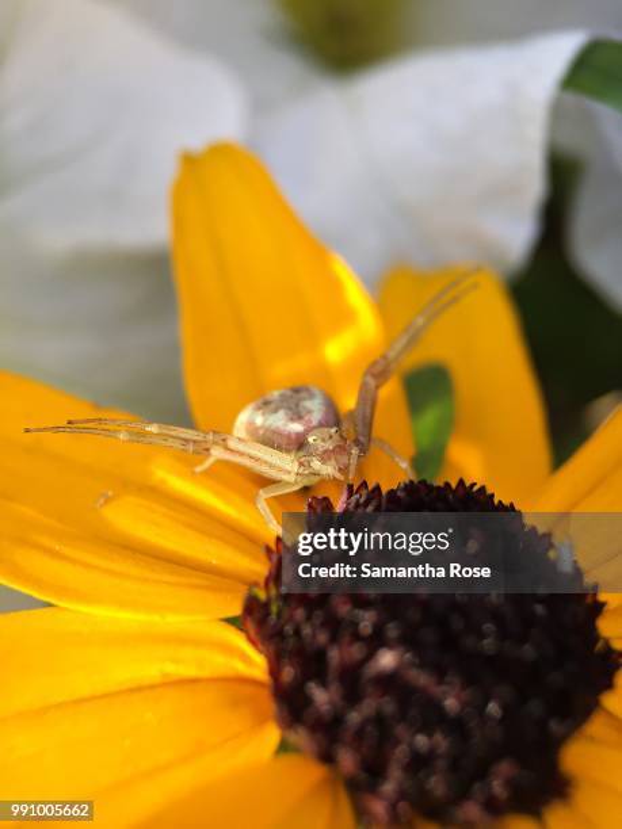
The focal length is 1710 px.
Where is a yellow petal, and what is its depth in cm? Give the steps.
Pixel: (264, 300)
Edges: (183, 159), (376, 476)
Apparent span = √((376 − 183)² + (476 − 159)²) = 371 px
Physical span ≈ 1.5 cm
Distance from the camera = focal length × physical span ÷ apparent span = 1710 × 1.5 ÷ 371 = 6.9 cm
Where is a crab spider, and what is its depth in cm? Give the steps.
Pixel: (293, 424)
Edges: (29, 428), (476, 286)
Apparent span = √((476 − 29)² + (428 − 286)²) = 469 px
Physical span ≈ 1.8 cm
Distance from the camera = focal length × physical span ÷ apparent span = 1710 × 1.8 ÷ 469 = 6.6 cm
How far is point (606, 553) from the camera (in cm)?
6.3
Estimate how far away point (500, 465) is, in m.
0.071
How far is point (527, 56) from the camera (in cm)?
7.8
